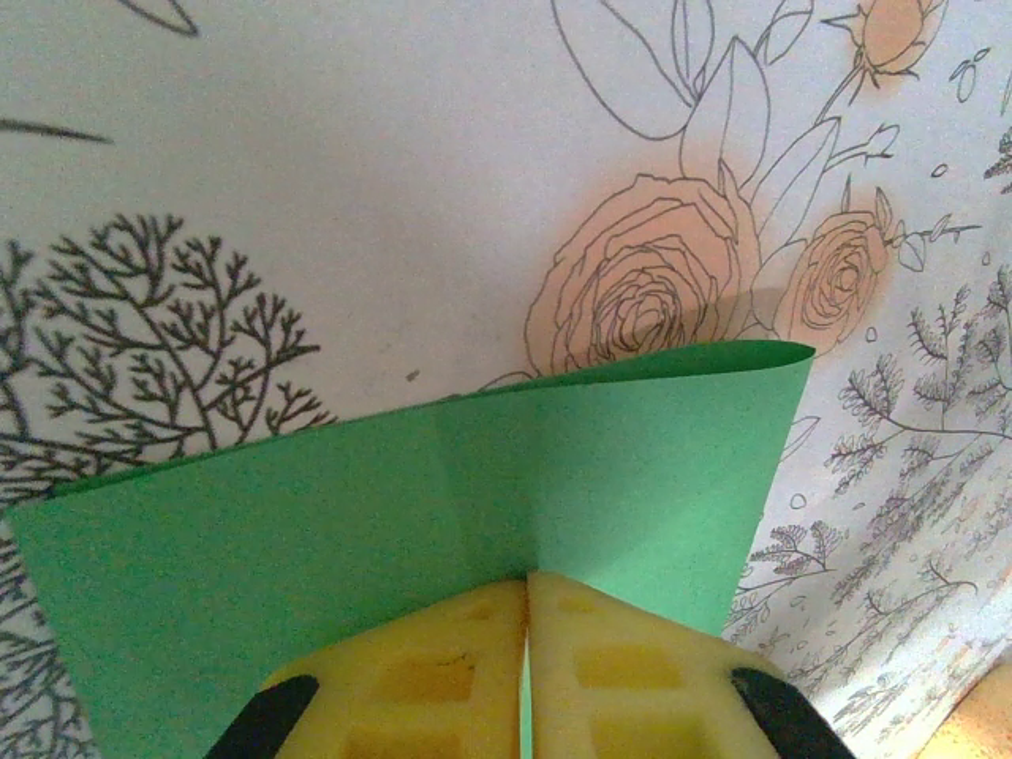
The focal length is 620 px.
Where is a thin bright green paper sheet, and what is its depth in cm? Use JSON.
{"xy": [192, 576], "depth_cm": 6.2}
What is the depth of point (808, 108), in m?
0.082
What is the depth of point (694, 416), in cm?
9.0
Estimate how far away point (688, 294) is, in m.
0.085
